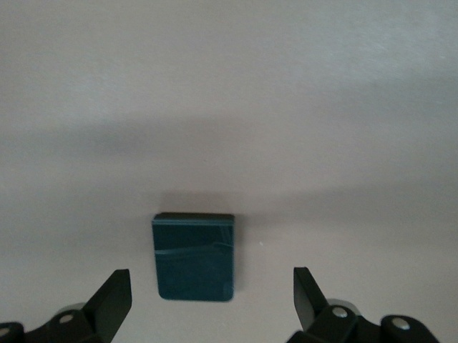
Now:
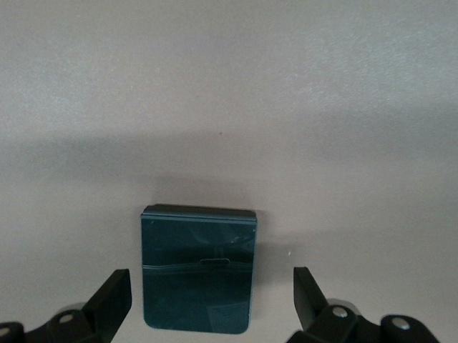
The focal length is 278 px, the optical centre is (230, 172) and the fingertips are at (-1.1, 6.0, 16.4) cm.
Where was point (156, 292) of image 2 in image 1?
[166, 273]
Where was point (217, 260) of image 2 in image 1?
[209, 248]
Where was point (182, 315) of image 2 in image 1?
[186, 289]
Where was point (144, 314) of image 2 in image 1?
[158, 290]
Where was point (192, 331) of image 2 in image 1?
[194, 301]
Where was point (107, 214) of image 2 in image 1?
[126, 220]
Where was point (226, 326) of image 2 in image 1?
[218, 296]
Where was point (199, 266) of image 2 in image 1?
[198, 250]
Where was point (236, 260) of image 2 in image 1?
[223, 247]
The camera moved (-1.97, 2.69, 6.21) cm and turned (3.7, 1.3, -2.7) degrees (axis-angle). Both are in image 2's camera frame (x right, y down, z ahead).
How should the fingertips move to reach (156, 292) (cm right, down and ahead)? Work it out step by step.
Match in image 1: (166, 273)
Lens distortion: small
Corrected for the turn = (166, 273) rotated by (-3.7, -1.3, 2.7) degrees = (152, 291)
Parallax in x = 152 - 156 = -4 px, too small to triangulate
Depth: about 17.4 cm
Right of the camera = (x - centre x) * depth / focal length = (156 - 230) * 17.4 / 278 = -4.6 cm
Down from the camera = (y - centre y) * depth / focal length = (292 - 172) * 17.4 / 278 = 7.5 cm
From the fingertips = (right, down, depth) - fingertips = (-4.6, 7.5, 17.4) - (-1.1, 6.0, 16.4) = (-3.5, 1.5, 1.0) cm
Would the fingertips close on that exact spot? maybe
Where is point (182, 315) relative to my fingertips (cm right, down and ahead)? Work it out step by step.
Match in image 1: (186, 289)
Lens distortion: small
Corrected for the turn = (186, 289) rotated by (-3.7, -1.3, 2.7) degrees = (172, 309)
Parallax in x = 172 - 182 = -10 px
Pixels from centre = 172 - 230 = -58 px
Depth = (focal length * move right - pixels from centre * move ahead) / parallax = (278 * (-1.97) - (-58) * 6.21) / (-10) = (-547.66 - (-360.18)) / (-10) = -187.48 / (-10) = 18.7 cm
Right of the camera = (x - centre x) * depth / focal length = (182 - 230) * 18.7 / 278 = -3.2 cm
Down from the camera = (y - centre y) * depth / focal length = (315 - 172) * 18.7 / 278 = 9.6 cm
From the fingertips = (right, down, depth) - fingertips = (-3.2, 9.6, 18.7) - (-1.1, 6.0, 16.4) = (-2.1, 3.6, 2.3) cm
Would the fingertips close on that exact spot? no
